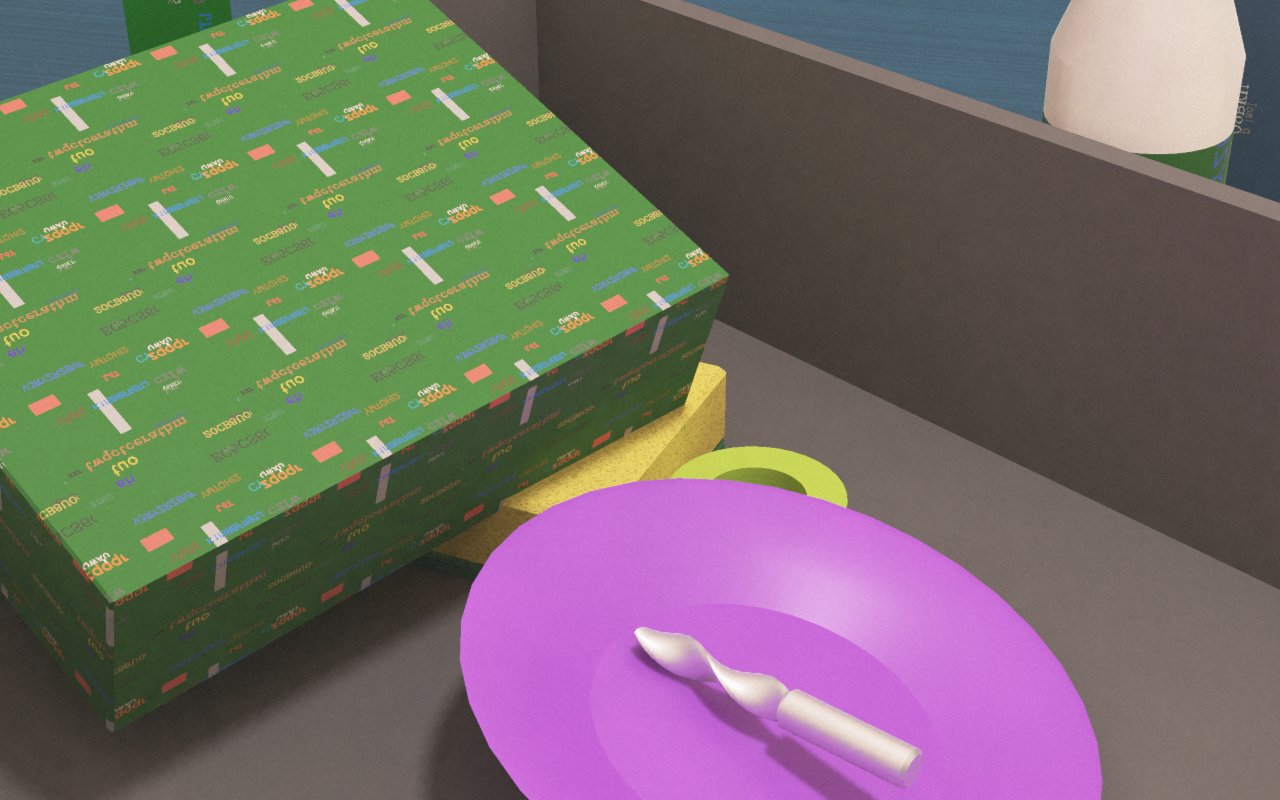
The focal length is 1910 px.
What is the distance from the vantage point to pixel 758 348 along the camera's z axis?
0.714 metres

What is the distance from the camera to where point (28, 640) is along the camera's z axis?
565 mm

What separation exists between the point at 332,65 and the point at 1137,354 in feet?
0.872

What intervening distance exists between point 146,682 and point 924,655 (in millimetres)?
213

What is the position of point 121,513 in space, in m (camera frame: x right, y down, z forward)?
(-0.128, 0.028, 0.469)

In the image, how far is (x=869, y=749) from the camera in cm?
47.4

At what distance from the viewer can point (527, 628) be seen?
19.76 inches

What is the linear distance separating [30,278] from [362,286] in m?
0.089

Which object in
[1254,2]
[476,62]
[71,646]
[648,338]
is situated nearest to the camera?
[71,646]

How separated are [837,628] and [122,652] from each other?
0.199 metres

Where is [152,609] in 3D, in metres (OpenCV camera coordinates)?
(-0.119, 0.051, 0.467)

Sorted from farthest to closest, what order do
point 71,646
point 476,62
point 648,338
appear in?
point 476,62
point 648,338
point 71,646

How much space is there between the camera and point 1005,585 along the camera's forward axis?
0.586m

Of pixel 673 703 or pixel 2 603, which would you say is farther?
pixel 2 603

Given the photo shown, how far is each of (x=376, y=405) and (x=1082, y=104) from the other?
24.3 cm

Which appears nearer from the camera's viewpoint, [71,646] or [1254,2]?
[71,646]

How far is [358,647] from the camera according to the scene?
22.11 inches

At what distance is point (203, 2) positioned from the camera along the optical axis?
676 millimetres

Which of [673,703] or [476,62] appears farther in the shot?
[476,62]

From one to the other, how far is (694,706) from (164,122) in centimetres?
23.2

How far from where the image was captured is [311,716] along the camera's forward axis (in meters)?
0.535

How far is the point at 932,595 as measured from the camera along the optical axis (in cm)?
55.0

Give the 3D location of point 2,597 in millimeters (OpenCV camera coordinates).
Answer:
(-195, 60, 583)
